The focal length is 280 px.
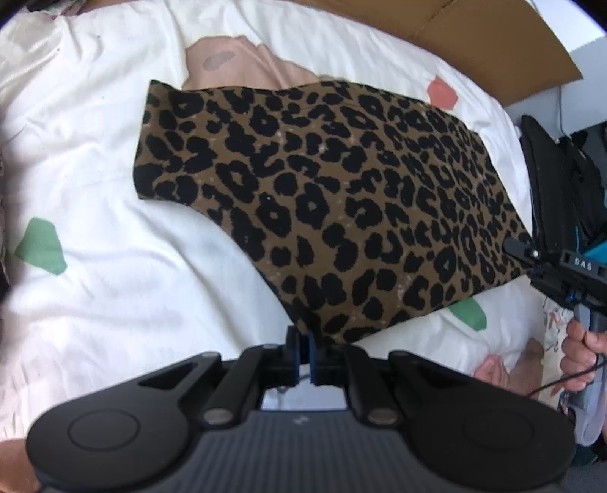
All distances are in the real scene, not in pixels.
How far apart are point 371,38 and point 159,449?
41.0 cm

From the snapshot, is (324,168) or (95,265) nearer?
(95,265)

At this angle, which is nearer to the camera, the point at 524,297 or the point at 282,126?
the point at 282,126

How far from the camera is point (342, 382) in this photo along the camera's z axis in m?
0.095

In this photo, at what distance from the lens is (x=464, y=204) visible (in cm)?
25.3

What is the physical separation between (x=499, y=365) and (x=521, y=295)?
10.7 centimetres

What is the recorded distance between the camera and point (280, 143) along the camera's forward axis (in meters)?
0.190

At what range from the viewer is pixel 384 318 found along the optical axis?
0.660 feet

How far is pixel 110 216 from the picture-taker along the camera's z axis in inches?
5.96

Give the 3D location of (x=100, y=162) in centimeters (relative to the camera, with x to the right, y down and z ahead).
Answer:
(-14.4, -7.3, 14.9)

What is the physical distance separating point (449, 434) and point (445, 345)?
223mm

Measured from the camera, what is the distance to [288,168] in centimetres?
18.9

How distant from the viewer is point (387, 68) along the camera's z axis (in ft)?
0.851

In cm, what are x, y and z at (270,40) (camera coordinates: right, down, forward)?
(-3.2, -21.9, 20.5)

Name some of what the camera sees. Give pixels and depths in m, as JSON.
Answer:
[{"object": "leopard-print garment", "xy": [341, 197], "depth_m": 0.199}, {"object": "white patterned bedsheet", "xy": [95, 265], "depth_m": 0.143}]

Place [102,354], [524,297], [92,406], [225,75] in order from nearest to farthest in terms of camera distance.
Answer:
[92,406] → [102,354] → [225,75] → [524,297]

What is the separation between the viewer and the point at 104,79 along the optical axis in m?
0.145

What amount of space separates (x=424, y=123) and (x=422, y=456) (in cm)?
29.1
